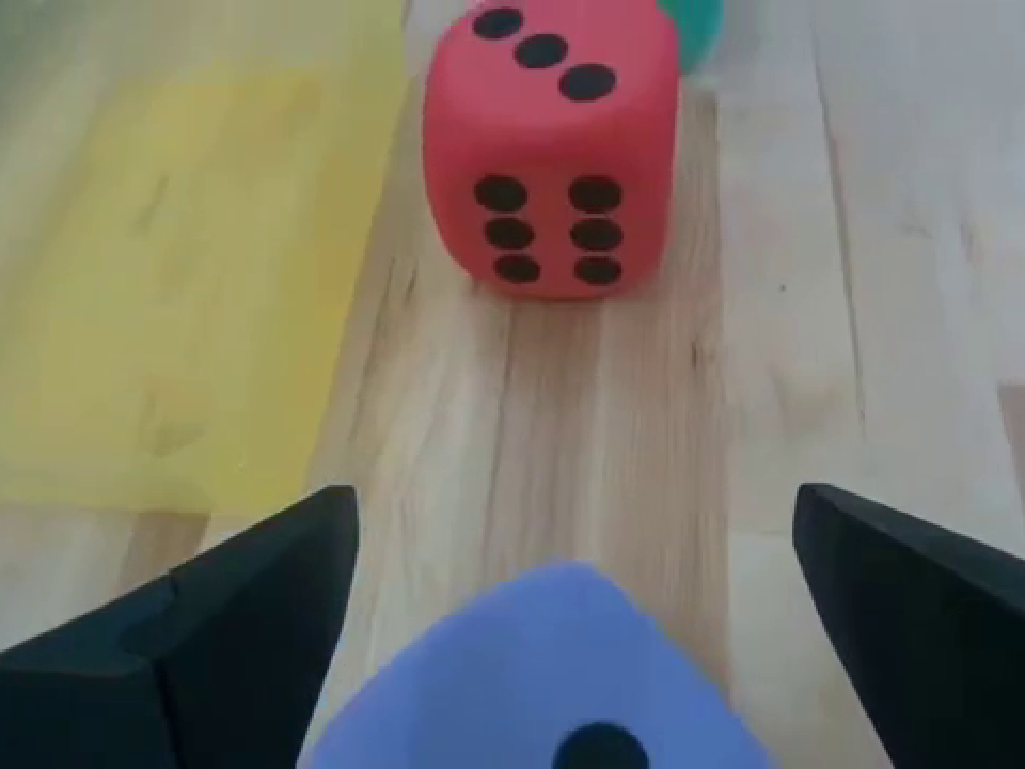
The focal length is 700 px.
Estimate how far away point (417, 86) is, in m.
0.335
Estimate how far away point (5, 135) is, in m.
0.360
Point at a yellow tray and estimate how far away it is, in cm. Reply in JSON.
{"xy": [107, 189], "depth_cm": 33.0}
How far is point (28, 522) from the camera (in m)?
0.251
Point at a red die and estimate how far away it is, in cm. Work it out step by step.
Pixel: (554, 82)
Edges: (423, 149), (671, 149)
Size in pixels = 671 - 423 = 248 px
Actual size: about 7.6 cm
Distance = focal length * actual size / size in pixels = 700 * 7.6 / 248 = 21.5 cm
